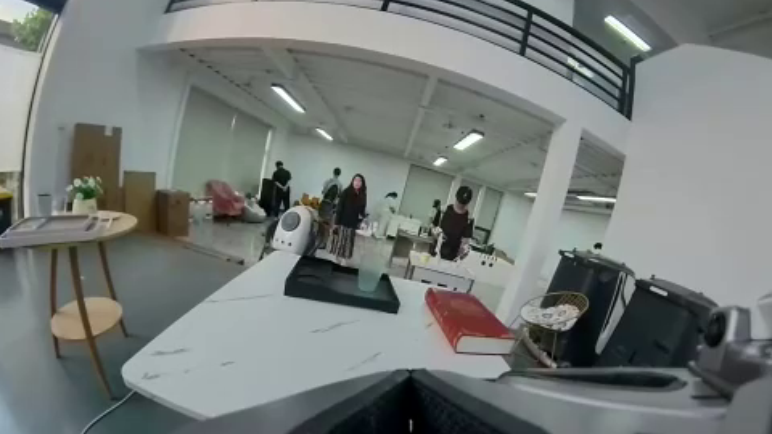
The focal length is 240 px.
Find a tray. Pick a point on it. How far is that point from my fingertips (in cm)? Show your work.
Where the fingertips would meet: at (417, 366), depth ≈ 11.0 cm
Tray: at (304, 282), depth ≈ 62.0 cm
Ahead = object depth - fingertip depth = 62.0 - 11.0 = 51.0 cm
Right of the fingertips ≈ -26.3 cm
Down from the fingertips ≈ 2.0 cm
Total distance = sqrt(ahead^2 + right^2 + down^2) = sqrt(51.0^2 + (-26.3)^2 + 2.0^2) = 57.4 cm
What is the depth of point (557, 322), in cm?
153.4
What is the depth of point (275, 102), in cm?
424.6
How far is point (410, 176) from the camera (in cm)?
520.2
